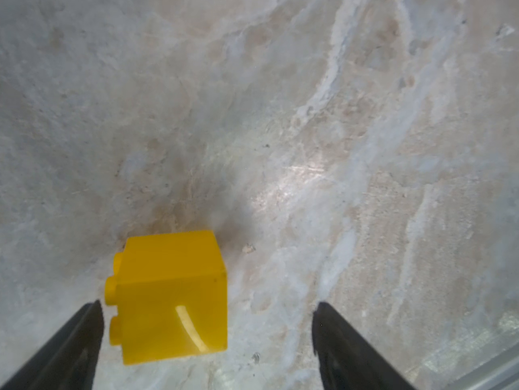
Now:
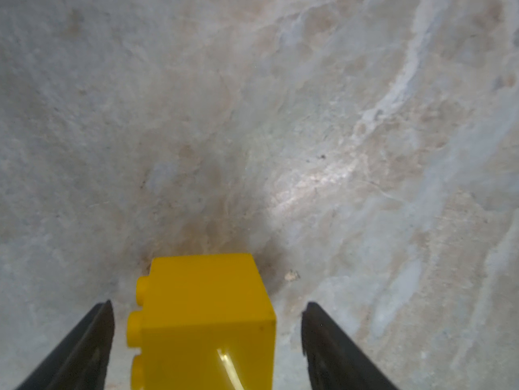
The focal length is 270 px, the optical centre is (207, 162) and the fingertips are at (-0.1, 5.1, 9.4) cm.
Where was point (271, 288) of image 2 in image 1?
[231, 260]
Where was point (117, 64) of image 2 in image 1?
[93, 72]
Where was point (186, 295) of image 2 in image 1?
[154, 261]
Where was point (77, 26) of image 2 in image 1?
[58, 41]
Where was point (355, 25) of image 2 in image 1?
[285, 39]
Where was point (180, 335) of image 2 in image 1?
[148, 290]
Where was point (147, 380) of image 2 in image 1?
[123, 333]
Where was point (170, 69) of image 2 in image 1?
[138, 76]
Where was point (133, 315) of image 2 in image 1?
[109, 279]
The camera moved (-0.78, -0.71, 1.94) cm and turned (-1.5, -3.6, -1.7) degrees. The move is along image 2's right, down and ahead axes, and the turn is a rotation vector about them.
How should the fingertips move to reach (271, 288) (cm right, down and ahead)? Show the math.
Same point in image 1: (231, 260)
Lens distortion: small
Corrected for the turn = (231, 260) rotated by (1.5, 3.6, 1.7) degrees = (245, 254)
Disparity in y = 254 - 288 = -34 px
Pixels from centre = 254 - 162 = 92 px
Depth = (focal length * move down - pixels from centre * move ahead) / disparity = (270 * (-0.71) - 92 * 1.94) / (-34) = (-191.7 - 178.48) / (-34) = -370.18 / (-34) = 10.9 cm
Right of the camera ≈ 2.6 cm
Down from the camera ≈ 4.8 cm
Offset = (right, down, depth) - fingertips = (2.6, 4.8, 10.9) - (-0.1, 5.1, 9.4) = (2.7, -0.3, 1.5) cm
Between the fingers? maybe
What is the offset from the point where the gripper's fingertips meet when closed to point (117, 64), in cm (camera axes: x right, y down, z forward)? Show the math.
Same point in image 1: (93, 72)
Lens distortion: small
Corrected for the turn = (93, 72) rotated by (1.5, 3.6, 1.7) degrees = (114, 63)
Disparity in x = 114 - 117 = -3 px, too small to triangulate
Estimated depth ≈ 8.6 cm
Right of the camera ≈ -2.9 cm
Down from the camera ≈ -2.9 cm
Offset = (right, down, depth) - fingertips = (-2.9, -2.9, 8.6) - (-0.1, 5.1, 9.4) = (-2.8, -8.0, -0.8) cm
Between the fingers? no
